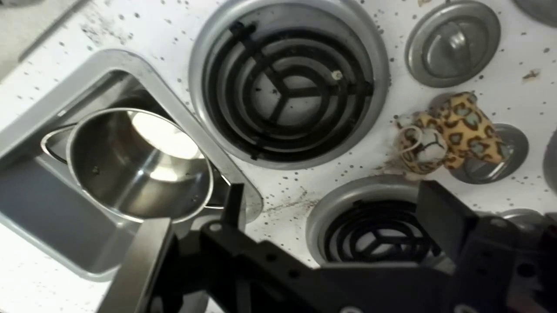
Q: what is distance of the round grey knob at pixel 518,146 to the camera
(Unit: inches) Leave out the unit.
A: 9.0
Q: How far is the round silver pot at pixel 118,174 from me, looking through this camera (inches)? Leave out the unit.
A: 12.2
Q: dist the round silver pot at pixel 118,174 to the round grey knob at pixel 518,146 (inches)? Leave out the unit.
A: 13.3
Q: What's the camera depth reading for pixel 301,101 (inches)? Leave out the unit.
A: 8.8
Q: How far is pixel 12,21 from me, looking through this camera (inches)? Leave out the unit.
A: 8.3
